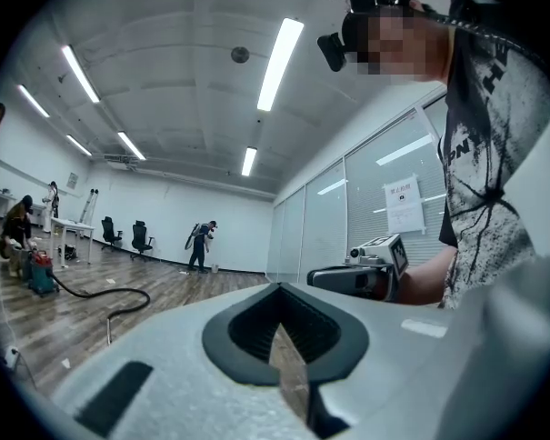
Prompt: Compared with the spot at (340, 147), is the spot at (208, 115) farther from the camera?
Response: yes

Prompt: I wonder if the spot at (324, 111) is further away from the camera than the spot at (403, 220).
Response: yes

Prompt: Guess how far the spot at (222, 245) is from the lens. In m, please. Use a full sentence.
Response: The distance from the camera to the spot at (222, 245) is 4.2 m.

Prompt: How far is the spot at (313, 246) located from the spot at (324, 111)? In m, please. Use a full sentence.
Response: The distance from the spot at (313, 246) to the spot at (324, 111) is 2.5 m.

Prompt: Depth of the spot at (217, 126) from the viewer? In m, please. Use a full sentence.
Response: The distance between the camera and the spot at (217, 126) comes out to 2.9 m.

